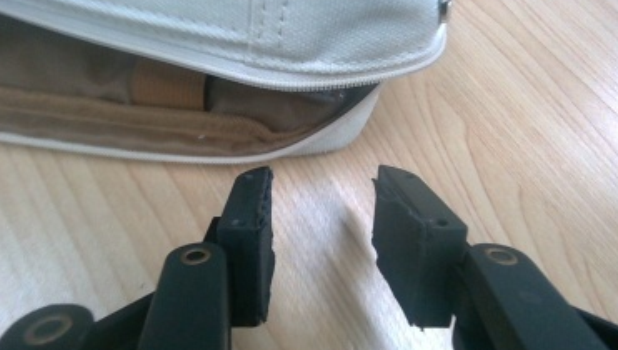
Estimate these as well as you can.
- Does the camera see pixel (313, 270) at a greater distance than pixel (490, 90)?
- nope
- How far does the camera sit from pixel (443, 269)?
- about 74mm
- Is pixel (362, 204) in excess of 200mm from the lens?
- nope
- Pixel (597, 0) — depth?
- about 171mm
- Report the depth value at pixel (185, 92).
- about 120mm
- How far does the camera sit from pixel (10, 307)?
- about 107mm
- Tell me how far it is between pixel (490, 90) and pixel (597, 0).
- about 77mm
